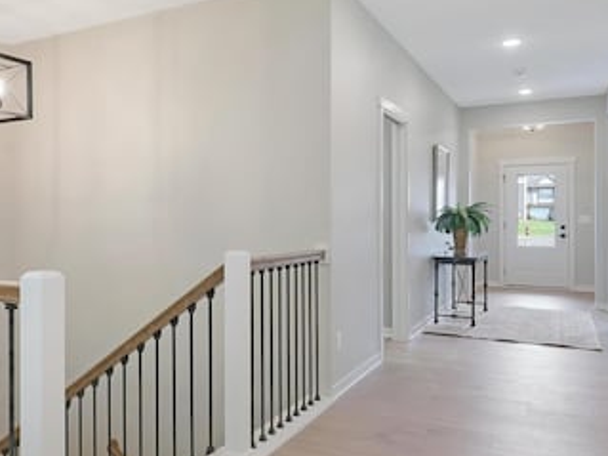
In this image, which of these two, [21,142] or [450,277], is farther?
[450,277]

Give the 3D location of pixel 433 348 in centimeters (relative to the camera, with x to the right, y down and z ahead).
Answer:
(109, 104, 532)

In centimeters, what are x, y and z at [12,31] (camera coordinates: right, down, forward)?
(-241, -162, 454)

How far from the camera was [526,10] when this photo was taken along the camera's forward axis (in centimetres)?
450

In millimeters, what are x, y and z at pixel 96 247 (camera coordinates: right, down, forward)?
(-1686, 154, 4570)

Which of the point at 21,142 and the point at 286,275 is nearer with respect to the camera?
the point at 286,275

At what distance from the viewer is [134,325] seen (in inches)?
174

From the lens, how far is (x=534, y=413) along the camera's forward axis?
3.66 metres

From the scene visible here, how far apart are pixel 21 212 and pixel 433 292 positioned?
442cm

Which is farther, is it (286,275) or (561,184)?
(561,184)

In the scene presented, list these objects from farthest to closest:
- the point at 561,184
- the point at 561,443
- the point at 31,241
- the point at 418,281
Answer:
the point at 561,184, the point at 418,281, the point at 31,241, the point at 561,443

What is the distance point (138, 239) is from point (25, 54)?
2034 mm

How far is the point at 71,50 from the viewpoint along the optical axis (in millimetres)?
4610

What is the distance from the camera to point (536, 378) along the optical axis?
441 centimetres

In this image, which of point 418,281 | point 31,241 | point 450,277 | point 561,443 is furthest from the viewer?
point 450,277

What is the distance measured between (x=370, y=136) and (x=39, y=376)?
330cm

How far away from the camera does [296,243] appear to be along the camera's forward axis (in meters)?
3.78

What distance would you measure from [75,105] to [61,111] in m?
0.16

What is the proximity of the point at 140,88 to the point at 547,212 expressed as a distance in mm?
7760

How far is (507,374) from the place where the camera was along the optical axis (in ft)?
14.7

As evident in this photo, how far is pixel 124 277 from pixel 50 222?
912mm

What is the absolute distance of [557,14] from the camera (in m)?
4.63

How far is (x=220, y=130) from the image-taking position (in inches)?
158
